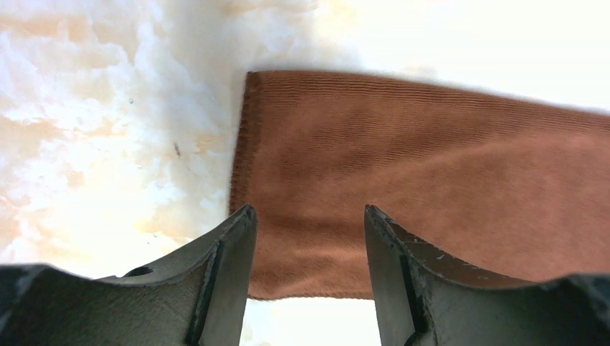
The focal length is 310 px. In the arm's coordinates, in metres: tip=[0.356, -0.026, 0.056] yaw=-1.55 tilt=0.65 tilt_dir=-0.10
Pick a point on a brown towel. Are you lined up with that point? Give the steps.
Brown towel: at (481, 166)
Spot straight below the gripper: (304, 190)
Gap right in the picture ≈ 0.115 m
Gap up in the picture ≈ 0.013 m
Picture right, in the arm's axes = (cos(yaw), sin(yaw)) = (cos(-1.55), sin(-1.55)) = (0.021, -1.000)
Picture up, in the arm's axes = (-sin(yaw), cos(yaw)) = (1.000, 0.021)
Move = gap right * picture right + gap up * picture up = 0.115 * (0.021, -1.000) + 0.013 * (1.000, 0.021) = (0.015, -0.115) m
Goal = tip + move = (0.356, -0.026) + (0.015, -0.115) = (0.371, -0.141) m
Length of the move = sqrt(0.015^2 + (-0.115)^2) = 0.116 m
Lined up (within 0.02 m)? 0.116 >= 0.02, so no
